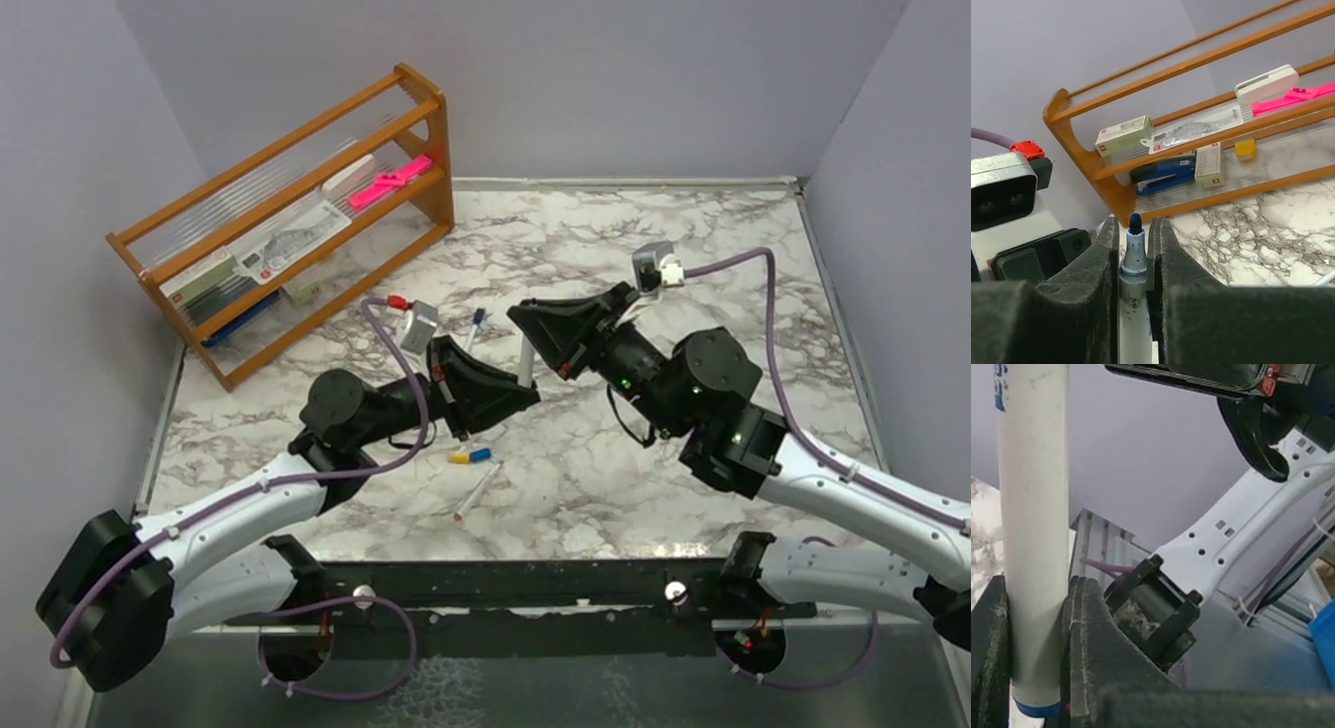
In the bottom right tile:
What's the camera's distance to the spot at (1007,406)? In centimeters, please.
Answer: ~10.3 centimeters.
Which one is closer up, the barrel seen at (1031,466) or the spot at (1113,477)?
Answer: The barrel seen at (1031,466).
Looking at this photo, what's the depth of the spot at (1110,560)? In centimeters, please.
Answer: ~75.6 centimeters.
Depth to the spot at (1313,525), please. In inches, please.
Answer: ~31.8 inches.
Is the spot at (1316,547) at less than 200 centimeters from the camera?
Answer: Yes.
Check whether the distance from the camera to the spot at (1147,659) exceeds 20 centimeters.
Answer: No.
